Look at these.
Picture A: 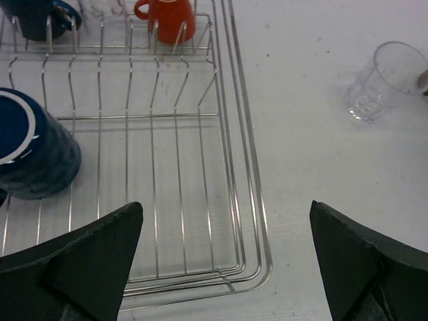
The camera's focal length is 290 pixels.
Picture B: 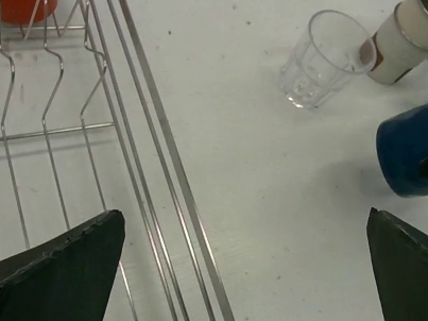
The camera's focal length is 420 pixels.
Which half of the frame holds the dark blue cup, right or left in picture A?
Left.
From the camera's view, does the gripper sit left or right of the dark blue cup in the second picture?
Left.
